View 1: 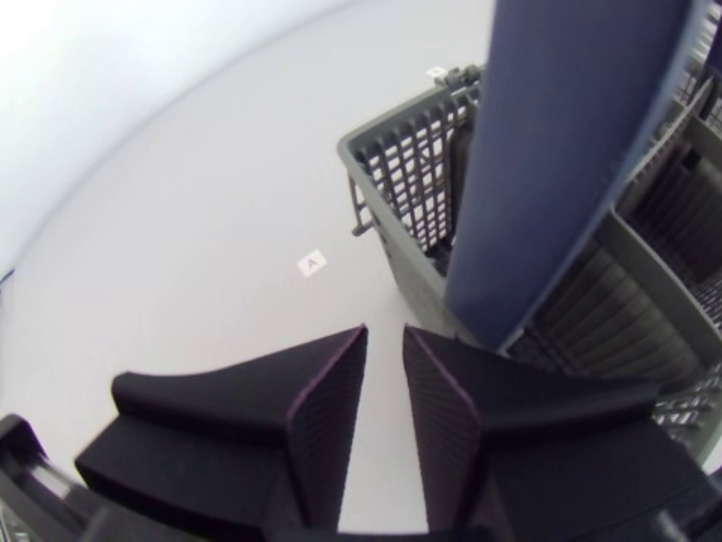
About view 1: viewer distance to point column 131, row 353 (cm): 23
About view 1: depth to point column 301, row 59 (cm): 37
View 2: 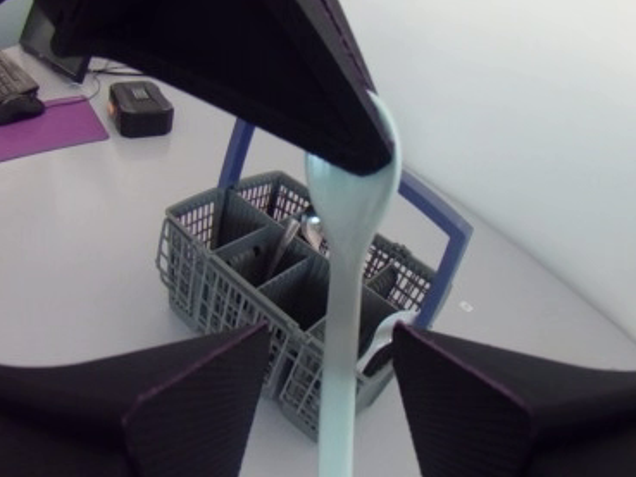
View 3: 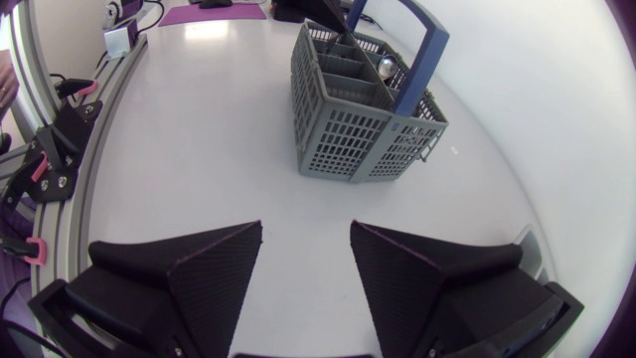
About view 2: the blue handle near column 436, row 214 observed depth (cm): 24
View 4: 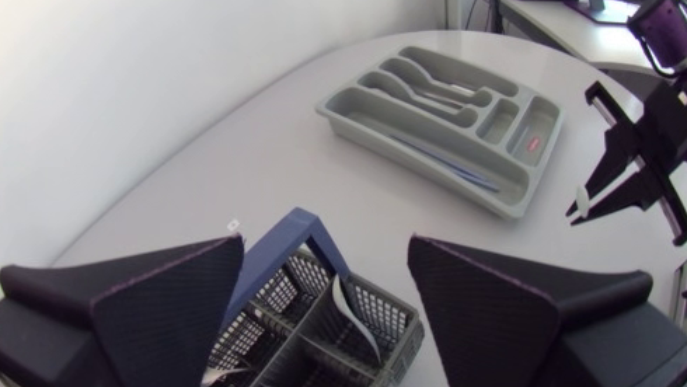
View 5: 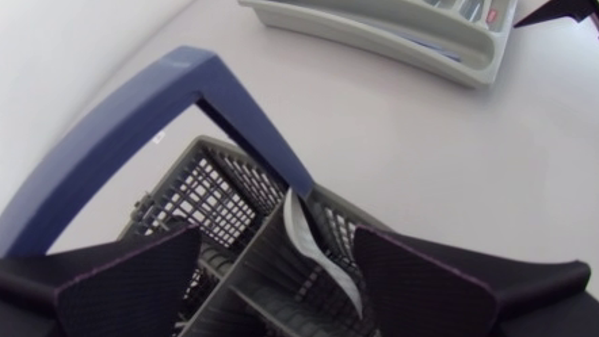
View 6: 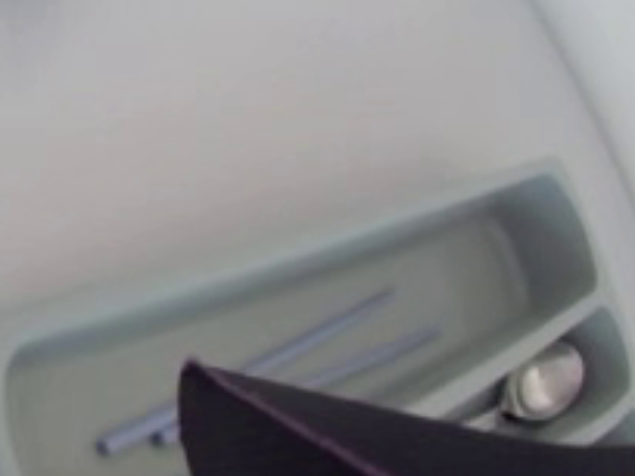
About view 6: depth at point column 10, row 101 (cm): 27
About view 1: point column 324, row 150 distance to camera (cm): 28
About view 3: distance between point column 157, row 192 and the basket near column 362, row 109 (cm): 23
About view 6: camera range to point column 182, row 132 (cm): 32
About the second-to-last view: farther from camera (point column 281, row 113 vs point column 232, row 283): point column 281, row 113
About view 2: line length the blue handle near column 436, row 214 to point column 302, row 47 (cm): 19
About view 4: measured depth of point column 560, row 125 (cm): 43
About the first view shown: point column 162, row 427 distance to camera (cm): 4
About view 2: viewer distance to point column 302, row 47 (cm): 7
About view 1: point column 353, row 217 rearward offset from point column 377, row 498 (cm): 8
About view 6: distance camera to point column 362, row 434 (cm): 8
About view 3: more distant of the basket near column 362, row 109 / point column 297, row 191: point column 297, row 191
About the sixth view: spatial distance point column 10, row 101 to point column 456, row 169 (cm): 28
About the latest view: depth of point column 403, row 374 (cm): 35
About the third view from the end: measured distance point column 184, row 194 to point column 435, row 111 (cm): 46
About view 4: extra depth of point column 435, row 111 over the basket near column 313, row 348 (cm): 29
